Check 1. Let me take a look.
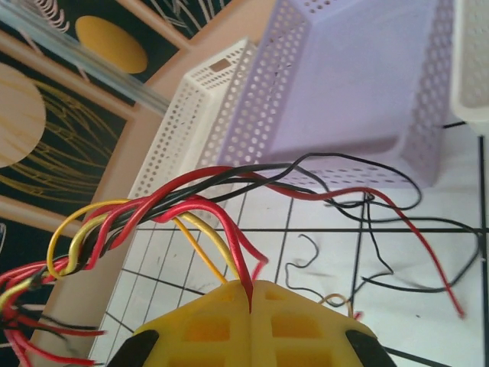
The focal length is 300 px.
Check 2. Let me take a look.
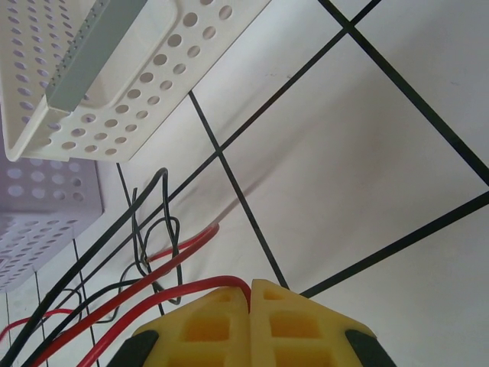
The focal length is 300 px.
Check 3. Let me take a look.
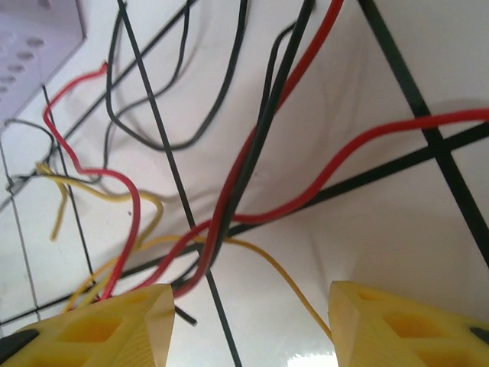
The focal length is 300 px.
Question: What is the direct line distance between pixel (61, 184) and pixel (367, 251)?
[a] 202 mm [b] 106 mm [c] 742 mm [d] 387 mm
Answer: a

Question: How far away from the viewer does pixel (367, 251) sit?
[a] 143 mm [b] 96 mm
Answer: b

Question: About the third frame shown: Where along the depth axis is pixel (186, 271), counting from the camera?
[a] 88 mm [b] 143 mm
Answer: b

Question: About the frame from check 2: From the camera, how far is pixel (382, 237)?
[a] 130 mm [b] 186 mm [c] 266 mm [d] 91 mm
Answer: a

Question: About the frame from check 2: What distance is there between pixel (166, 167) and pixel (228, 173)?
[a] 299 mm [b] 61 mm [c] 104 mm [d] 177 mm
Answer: b

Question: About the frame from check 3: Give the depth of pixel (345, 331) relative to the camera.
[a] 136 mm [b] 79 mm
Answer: b

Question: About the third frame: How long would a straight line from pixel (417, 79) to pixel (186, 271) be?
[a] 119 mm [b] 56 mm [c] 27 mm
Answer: a

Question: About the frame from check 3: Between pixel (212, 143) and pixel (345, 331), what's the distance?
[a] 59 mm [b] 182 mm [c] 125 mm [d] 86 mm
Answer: d

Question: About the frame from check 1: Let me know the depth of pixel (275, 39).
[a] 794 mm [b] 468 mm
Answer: b

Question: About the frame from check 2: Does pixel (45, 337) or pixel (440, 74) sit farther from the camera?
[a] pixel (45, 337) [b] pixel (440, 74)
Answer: a

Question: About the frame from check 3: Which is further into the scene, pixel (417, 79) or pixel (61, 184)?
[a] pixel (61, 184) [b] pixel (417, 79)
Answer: a

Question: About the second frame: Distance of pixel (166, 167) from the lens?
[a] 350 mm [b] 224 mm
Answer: b

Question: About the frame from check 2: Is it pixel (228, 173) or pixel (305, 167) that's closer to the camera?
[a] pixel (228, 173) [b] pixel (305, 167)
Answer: b

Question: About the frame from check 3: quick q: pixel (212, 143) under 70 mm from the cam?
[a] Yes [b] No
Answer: b

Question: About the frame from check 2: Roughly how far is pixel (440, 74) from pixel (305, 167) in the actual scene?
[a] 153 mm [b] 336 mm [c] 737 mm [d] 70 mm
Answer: d

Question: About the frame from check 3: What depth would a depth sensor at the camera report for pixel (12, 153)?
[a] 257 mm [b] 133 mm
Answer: a

